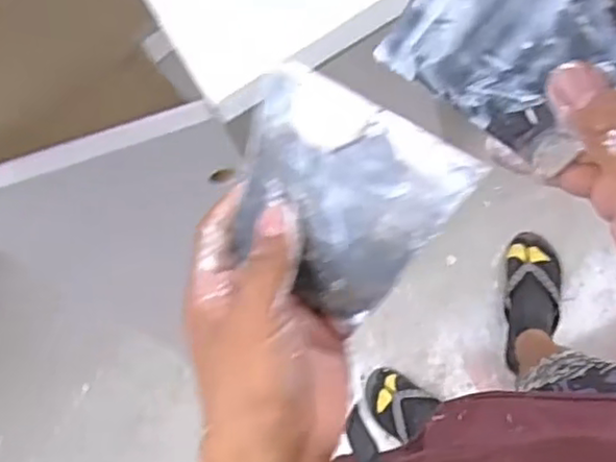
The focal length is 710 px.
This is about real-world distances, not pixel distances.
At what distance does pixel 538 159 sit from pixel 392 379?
3.465 ft

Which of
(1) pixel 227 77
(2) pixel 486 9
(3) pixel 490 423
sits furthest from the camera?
(3) pixel 490 423

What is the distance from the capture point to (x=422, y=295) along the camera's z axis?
1373mm

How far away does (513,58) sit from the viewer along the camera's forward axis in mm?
292

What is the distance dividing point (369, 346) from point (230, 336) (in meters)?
1.044

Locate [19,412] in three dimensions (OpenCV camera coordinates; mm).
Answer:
(-557, 351, 1392)

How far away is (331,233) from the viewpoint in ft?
1.117

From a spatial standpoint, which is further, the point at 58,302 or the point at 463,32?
the point at 58,302

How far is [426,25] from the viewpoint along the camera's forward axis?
0.306 m

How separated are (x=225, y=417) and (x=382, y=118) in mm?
149

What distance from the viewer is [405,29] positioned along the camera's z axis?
0.314 meters

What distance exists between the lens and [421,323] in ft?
4.355

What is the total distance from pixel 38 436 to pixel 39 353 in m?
0.163

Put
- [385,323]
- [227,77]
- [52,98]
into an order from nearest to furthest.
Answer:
[227,77]
[52,98]
[385,323]

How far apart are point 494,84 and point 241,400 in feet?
0.574

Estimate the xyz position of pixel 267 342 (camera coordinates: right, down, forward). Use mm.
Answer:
(-18, 49, 308)

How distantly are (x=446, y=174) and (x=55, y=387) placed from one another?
1.266 m

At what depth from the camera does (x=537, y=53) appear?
0.285 meters

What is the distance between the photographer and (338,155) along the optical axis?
328mm

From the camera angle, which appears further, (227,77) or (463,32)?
(227,77)

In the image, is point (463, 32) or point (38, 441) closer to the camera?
point (463, 32)

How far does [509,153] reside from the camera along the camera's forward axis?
0.320 m

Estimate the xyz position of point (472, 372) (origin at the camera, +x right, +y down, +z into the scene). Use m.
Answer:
(0.316, 0.272, 1.333)
